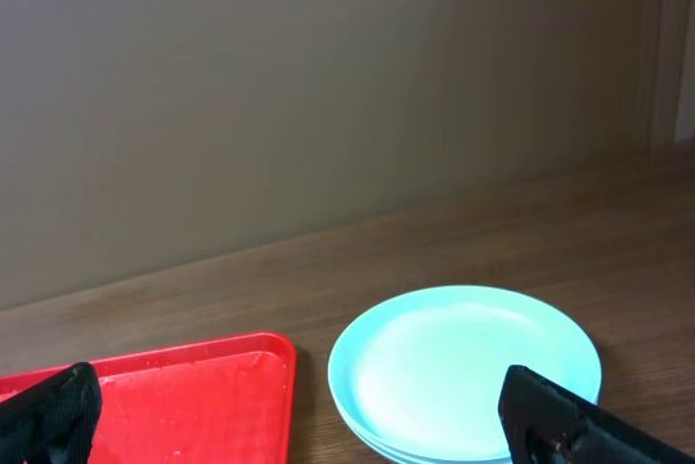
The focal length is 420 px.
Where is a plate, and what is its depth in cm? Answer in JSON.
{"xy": [425, 352], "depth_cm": 34.8}
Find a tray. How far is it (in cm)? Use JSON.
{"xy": [196, 395], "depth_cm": 37.9}
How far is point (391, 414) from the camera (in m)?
0.302
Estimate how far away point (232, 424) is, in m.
0.337
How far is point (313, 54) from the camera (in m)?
0.556
